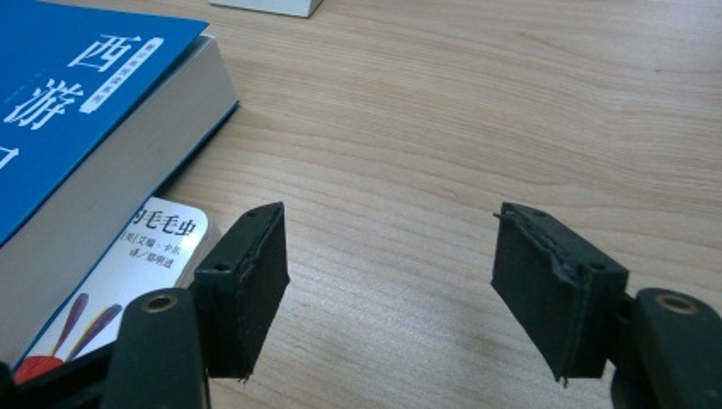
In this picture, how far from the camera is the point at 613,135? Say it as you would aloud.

One hundred sixty-one millimetres

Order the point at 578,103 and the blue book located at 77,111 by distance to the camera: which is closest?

The blue book located at 77,111

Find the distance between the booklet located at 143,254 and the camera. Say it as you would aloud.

One hundred forty-two millimetres

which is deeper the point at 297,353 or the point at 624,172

The point at 624,172

